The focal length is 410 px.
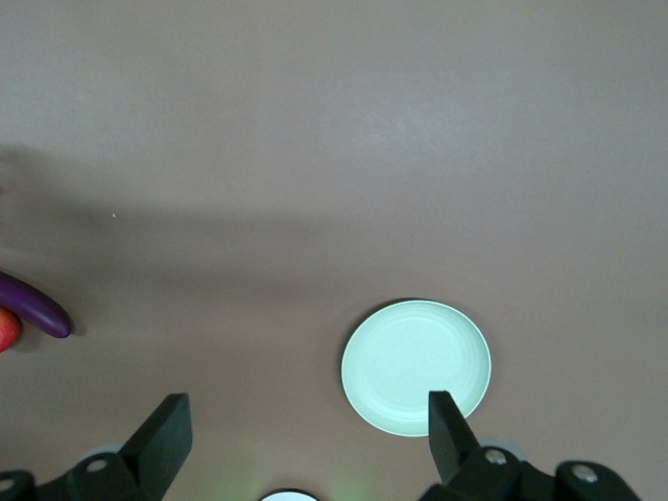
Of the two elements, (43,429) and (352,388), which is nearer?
(352,388)

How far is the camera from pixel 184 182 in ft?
1.914

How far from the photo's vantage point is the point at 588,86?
21.28 inches

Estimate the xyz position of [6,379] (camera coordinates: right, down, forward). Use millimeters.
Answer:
(-542, 209, 658)

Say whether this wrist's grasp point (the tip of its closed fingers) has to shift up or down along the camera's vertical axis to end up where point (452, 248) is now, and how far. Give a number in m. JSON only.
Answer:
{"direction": "up", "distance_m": 0.064}

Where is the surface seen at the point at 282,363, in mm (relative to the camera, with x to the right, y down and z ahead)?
(-86, 177, 639)

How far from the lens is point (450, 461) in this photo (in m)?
0.120

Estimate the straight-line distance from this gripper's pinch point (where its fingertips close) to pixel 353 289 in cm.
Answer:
44.8

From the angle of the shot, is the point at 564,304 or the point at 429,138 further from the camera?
the point at 564,304

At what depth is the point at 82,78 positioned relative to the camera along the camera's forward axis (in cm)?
55.6

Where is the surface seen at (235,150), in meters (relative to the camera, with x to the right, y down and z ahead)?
(-0.144, -0.144, 0.572)

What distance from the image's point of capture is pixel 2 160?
58.3 centimetres

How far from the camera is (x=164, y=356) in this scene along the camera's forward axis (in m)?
0.642

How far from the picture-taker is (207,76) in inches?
21.72

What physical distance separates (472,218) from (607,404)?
379 mm

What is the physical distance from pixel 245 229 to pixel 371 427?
1.241ft

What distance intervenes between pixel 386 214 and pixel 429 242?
0.249ft

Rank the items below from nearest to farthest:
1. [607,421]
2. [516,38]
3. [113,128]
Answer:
[516,38], [113,128], [607,421]

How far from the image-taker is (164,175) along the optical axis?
1.909 ft

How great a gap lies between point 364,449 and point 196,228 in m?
0.449

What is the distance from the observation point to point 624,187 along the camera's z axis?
0.567 metres

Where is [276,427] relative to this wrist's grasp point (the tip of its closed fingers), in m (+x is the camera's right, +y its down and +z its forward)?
(-0.089, 0.229, 0.500)

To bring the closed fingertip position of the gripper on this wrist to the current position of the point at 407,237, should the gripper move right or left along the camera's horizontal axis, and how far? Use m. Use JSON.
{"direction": "right", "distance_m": 0.114}

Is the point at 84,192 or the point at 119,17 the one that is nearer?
the point at 119,17

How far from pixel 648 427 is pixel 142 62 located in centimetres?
94.5

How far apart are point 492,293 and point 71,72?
68.0 cm

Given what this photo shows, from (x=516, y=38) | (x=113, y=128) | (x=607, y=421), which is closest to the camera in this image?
(x=516, y=38)
